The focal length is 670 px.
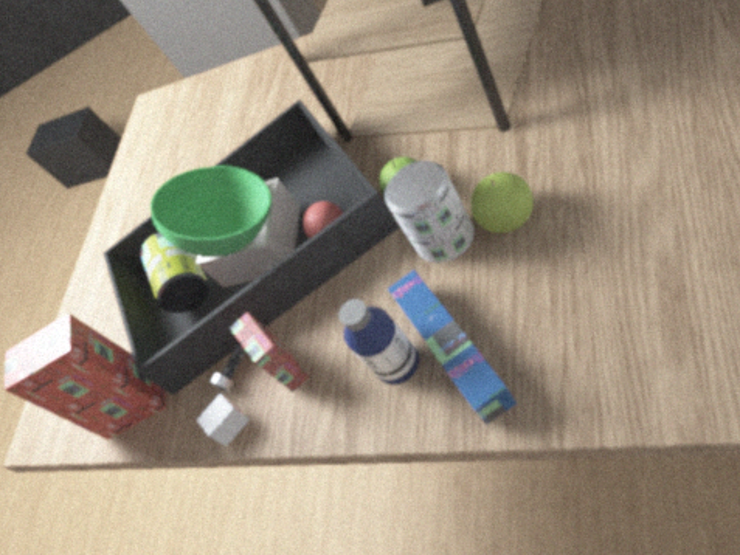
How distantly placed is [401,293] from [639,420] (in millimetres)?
279

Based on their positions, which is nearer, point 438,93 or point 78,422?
point 78,422

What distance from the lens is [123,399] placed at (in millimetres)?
843

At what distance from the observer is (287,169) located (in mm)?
1039

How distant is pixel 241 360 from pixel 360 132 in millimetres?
384

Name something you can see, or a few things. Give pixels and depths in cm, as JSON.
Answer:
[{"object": "box", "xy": [269, 352], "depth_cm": 75.1}, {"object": "can", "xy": [430, 211], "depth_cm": 74.4}]

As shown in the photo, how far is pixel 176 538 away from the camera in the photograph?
1.803 metres

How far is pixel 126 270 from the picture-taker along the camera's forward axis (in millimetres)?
1033

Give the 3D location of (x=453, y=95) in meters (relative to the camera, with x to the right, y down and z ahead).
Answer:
(0.116, -0.256, 0.967)

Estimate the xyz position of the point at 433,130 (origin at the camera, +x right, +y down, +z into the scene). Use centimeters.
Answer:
(8.7, -20.3, 94.8)

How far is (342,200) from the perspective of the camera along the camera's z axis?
951 millimetres

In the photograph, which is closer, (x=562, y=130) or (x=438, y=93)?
(x=562, y=130)

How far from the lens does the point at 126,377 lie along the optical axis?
83.1 cm

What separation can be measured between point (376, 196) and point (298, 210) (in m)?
0.184

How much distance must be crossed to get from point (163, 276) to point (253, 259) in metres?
0.131

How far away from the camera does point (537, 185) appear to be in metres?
0.828

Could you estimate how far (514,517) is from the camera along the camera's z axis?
1.480 m
